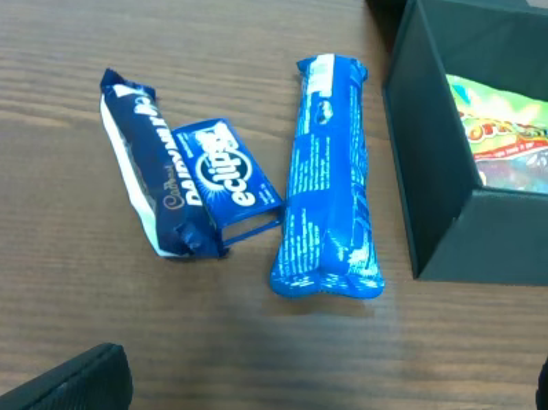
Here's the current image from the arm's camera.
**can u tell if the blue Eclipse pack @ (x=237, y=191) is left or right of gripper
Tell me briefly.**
My answer: left.

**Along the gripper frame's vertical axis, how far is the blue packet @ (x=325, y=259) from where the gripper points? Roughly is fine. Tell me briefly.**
Go 0.05 m down.

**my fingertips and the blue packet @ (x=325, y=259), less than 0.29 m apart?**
Yes

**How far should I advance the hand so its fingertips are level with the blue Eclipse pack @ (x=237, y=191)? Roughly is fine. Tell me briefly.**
0.15 m along the approach axis.

